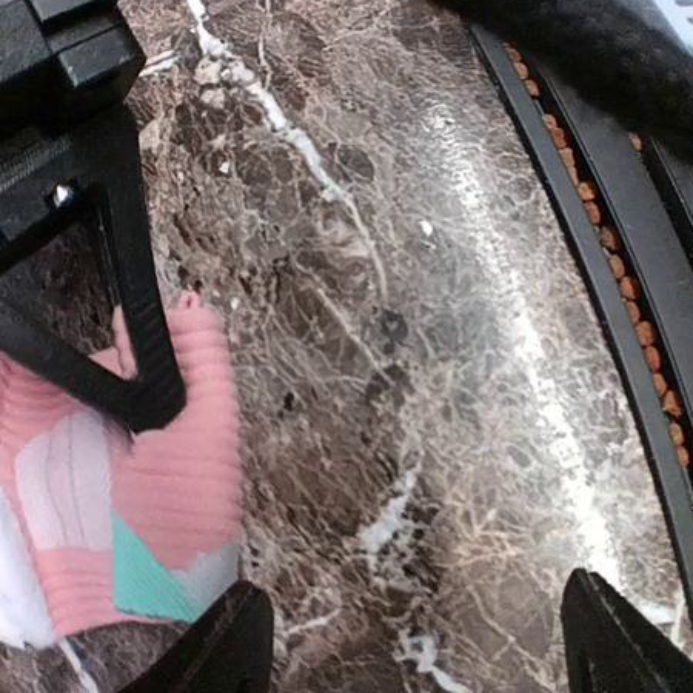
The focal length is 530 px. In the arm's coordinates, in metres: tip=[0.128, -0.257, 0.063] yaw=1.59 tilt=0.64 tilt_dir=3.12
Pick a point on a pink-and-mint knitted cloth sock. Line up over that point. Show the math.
Pink-and-mint knitted cloth sock: at (71, 524)
Where the gripper would land: (411, 551)
Offset right in the picture ~ -0.100 m
Offset up in the picture ~ 0.005 m
Picture right, in the arm's axes = (cos(yaw), sin(yaw)) = (cos(1.59), sin(1.59)) = (-0.019, 1.000)
Picture up, in the arm's axes = (-sin(yaw), cos(yaw)) = (-1.000, -0.019)
Move = offset right * picture right + offset up * picture up = -0.100 * (-0.019, 1.000) + 0.005 * (-1.000, -0.019) = (-0.003, -0.100) m
Goal = tip + move = (0.128, -0.257) + (-0.003, -0.100) = (0.125, -0.357) m
Distance to move = sqrt((-0.003)**2 + (-0.100)**2) = 0.100 m
Already lined up (within 0.02 m)? 0.100 >= 0.02, so no
